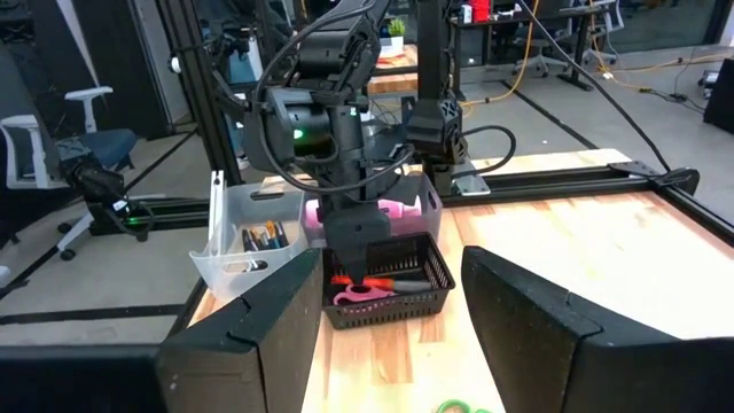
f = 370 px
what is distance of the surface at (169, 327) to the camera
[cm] 163.2 cm
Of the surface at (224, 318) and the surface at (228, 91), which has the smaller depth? The surface at (224, 318)
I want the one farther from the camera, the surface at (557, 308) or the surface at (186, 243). The surface at (186, 243)
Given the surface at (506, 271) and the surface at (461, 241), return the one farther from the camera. The surface at (461, 241)
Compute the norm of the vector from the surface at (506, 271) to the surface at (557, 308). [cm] 1.9 cm
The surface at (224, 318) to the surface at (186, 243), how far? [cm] 237.8 cm
